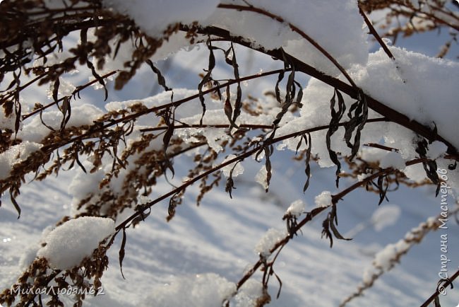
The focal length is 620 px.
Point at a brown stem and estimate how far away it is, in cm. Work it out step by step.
Location: (228, 163)
Edges: (116, 228), (383, 118)
Span in pixels = sqrt((383 - 116)^2 + (228 - 118)^2) = 289 px
Real span ≈ 18.3 cm
Distance = focal length * real span / span in pixels = 620 * 18.3 / 289 = 39.3 cm
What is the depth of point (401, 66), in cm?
43.2
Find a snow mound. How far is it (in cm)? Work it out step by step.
Location: (75, 240)
Edges: (38, 256), (112, 220)
Span in pixels = sqrt((112 - 38)^2 + (256 - 220)^2) = 82 px
Real span ≈ 5.6 cm
Distance = focal length * real span / span in pixels = 620 * 5.6 / 82 = 42.3 cm
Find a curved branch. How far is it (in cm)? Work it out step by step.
Location: (294, 29)
Edges: (220, 3), (356, 85)
Span in pixels = sqrt((356 - 220)^2 + (85 - 3)^2) = 159 px
Real span ≈ 9.2 cm
Distance = focal length * real span / span in pixels = 620 * 9.2 / 159 = 35.9 cm
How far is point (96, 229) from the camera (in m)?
0.420
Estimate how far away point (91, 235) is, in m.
0.415
